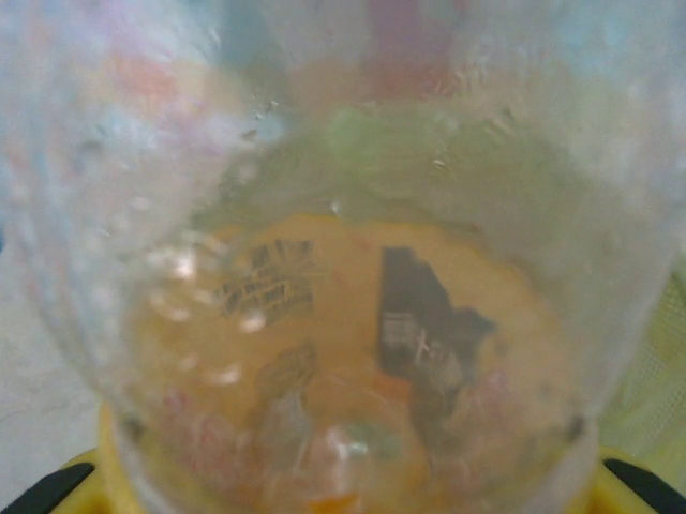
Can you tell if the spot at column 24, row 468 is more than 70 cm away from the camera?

No

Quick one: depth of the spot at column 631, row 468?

Close to 6.1 cm.

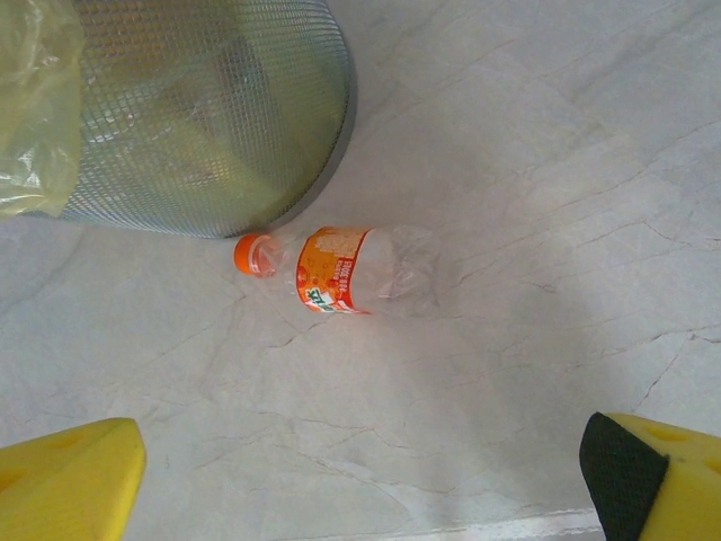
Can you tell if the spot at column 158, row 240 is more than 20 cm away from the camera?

Yes

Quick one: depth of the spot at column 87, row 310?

Close to 42.0 cm.

